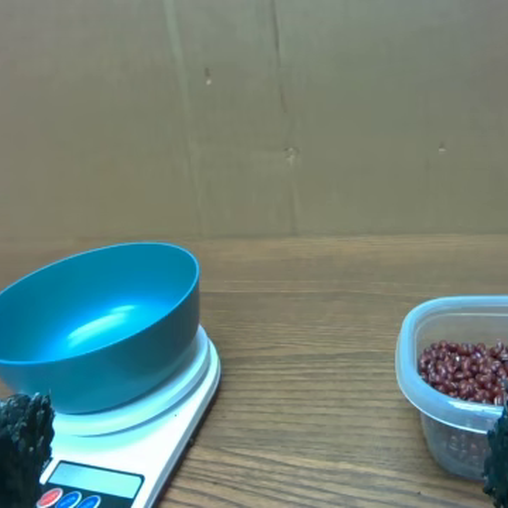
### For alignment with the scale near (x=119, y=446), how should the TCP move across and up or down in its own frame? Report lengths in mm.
left 108 and down 177

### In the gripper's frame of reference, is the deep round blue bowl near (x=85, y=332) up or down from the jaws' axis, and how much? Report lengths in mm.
down 161

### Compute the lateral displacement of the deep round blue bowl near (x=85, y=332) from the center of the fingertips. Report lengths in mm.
left 172

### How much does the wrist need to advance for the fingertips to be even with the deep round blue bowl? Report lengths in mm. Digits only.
265

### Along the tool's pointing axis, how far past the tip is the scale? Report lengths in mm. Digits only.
153

